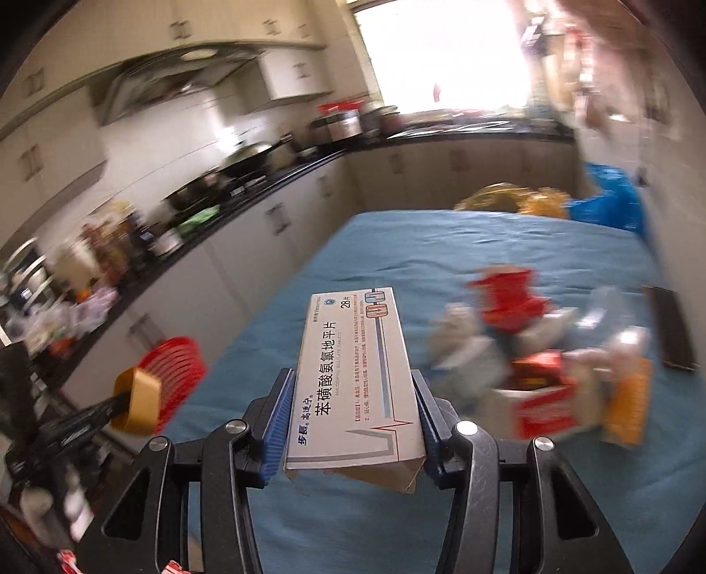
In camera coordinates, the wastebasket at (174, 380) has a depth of 48.1 centimeters.
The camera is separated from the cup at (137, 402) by 18.0 centimeters.
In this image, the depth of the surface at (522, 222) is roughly 44.8 centimeters.
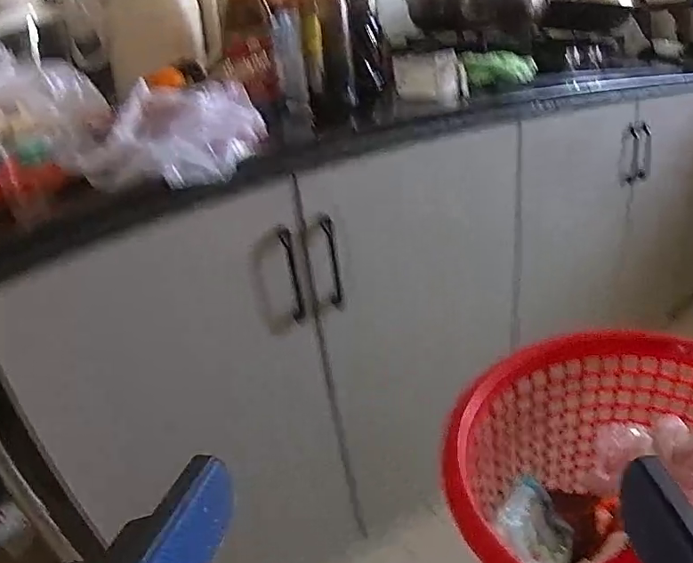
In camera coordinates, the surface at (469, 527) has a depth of 20.1 centimeters.
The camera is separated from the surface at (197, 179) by 54.2 centimeters.
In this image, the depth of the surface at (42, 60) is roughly 72.1 centimeters.
